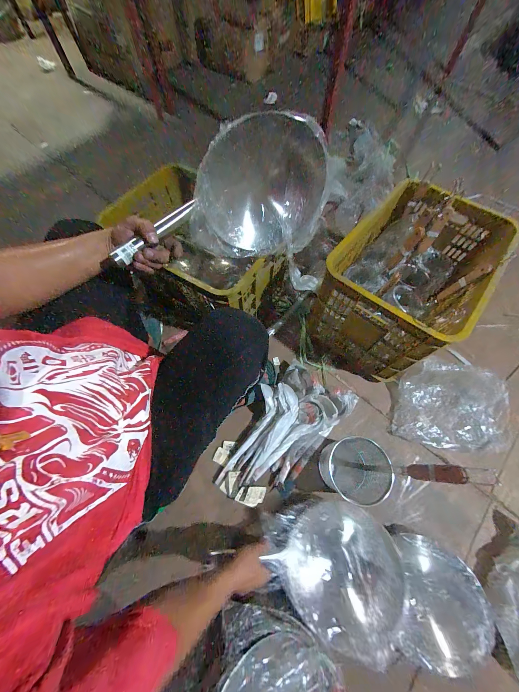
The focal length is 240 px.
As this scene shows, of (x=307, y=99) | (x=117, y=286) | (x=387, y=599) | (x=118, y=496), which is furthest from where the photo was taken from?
(x=387, y=599)

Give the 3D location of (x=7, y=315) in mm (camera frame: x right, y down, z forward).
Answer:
(-381, -46, 361)

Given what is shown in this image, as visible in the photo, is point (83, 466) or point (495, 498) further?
point (495, 498)

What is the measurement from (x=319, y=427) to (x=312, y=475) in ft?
0.47

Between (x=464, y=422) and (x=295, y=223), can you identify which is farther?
(x=464, y=422)

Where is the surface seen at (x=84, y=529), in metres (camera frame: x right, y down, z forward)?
(-0.162, 0.170, 0.222)

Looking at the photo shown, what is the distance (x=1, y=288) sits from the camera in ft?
1.16

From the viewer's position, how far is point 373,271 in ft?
2.58

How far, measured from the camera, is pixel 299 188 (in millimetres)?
515

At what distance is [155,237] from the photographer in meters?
0.41

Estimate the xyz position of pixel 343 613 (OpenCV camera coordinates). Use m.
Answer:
(0.189, 0.602, 0.538)

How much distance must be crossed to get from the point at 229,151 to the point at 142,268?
0.819 ft

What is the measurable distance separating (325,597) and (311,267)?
1.03m

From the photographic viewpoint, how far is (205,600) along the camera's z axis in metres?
0.39

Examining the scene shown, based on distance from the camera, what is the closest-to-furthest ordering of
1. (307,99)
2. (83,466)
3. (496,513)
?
(83,466)
(307,99)
(496,513)

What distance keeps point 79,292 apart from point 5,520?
1.178ft

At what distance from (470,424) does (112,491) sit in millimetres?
958

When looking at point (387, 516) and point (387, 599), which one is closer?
point (387, 599)

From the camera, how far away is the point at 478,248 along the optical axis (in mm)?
804

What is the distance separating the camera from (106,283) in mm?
434

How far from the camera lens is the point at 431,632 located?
53.4cm

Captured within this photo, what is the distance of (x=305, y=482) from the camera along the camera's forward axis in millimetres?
700

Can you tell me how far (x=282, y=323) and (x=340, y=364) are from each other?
25.6cm
